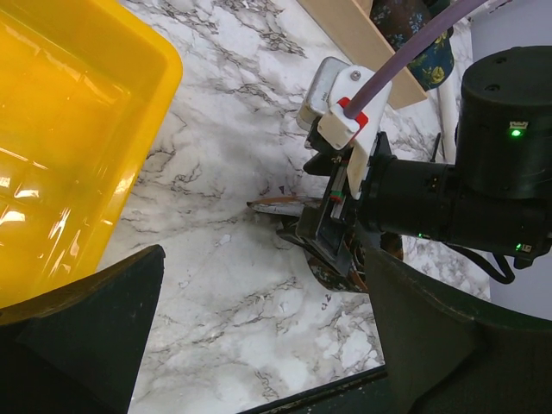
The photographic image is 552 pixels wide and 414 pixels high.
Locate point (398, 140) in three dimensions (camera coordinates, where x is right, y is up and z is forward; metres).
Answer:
(0.187, 0.111, 0.525)

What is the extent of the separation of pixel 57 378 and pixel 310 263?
0.30 m

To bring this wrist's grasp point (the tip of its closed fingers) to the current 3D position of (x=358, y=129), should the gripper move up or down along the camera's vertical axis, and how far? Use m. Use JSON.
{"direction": "up", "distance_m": 0.064}

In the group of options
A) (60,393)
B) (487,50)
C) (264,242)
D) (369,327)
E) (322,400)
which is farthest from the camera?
(487,50)

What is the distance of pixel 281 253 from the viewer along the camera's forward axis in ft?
1.14

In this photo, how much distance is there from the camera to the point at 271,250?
13.37 inches

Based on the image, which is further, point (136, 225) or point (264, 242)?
point (264, 242)

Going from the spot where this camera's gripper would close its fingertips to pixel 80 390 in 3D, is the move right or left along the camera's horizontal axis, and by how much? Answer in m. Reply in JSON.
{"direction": "left", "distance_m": 0.045}

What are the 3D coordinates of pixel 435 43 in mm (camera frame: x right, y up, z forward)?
(204, 218, 435)

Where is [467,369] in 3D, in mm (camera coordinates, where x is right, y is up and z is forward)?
(39, -33, 69)

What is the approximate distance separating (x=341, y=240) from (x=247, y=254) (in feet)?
0.34

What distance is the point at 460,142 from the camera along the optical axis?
189mm

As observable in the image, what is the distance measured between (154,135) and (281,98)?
0.635 feet

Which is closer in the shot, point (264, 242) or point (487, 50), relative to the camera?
point (264, 242)

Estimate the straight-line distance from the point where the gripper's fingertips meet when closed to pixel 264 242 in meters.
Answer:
0.19

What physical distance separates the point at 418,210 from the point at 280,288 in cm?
16.7

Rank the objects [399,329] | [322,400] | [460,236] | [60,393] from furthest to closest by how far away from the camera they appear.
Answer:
[322,400], [460,236], [399,329], [60,393]

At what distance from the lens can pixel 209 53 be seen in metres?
0.31

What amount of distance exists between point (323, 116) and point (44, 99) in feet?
0.61

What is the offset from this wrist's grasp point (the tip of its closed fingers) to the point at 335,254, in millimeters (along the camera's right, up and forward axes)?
(49, -14, 104)

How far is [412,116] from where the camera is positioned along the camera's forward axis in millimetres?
563

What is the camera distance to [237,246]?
31.4 centimetres

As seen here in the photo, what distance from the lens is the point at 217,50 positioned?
0.32 m

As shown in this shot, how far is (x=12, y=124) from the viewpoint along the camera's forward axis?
0.21m

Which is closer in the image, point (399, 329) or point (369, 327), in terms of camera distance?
point (399, 329)

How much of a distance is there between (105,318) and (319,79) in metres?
0.16

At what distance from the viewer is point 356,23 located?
40.8 cm
